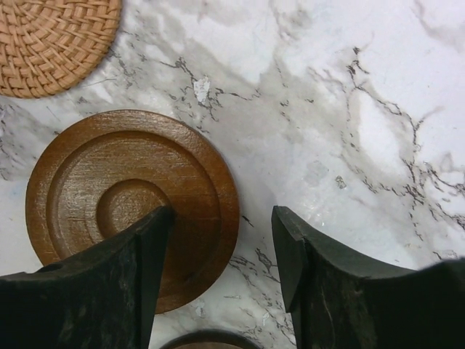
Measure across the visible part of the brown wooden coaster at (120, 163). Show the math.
Actual span: about 11.1 cm
Opposite edges: (38, 161), (234, 246)
Span in the image = sqrt((234 - 38)^2 + (246 - 161)^2) = 214 px
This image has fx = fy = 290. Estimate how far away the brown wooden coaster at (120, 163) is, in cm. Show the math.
Distance from the camera = focal length * actual span / span in the image = 290 * 11.1 / 214 = 15.0 cm
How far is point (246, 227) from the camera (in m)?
0.160
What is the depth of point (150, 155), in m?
0.145
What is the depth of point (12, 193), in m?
0.154
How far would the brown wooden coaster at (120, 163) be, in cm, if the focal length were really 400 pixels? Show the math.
Distance from the camera = focal length * actual span / span in the image = 400 * 11.1 / 214 = 20.7 cm
